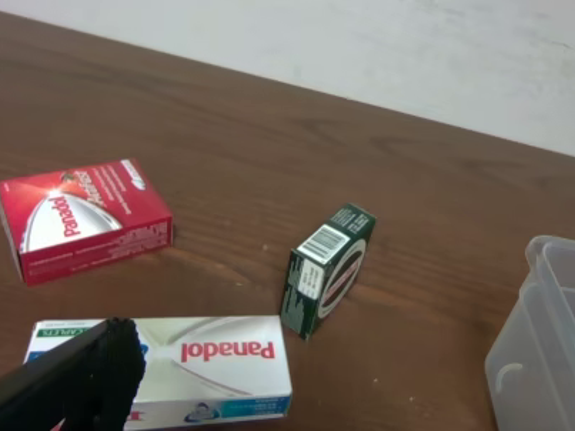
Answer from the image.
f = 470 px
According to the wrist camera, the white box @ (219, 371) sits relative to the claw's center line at 4.5in down.
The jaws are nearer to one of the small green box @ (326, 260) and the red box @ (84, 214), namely the small green box.
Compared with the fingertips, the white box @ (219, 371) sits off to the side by 2.5in to the left.
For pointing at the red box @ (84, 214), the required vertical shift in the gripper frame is down.
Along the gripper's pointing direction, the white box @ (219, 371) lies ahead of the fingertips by 3.6in.
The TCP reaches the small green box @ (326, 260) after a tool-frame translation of 0.5in to the left, 3.3in down and 5.6in forward.
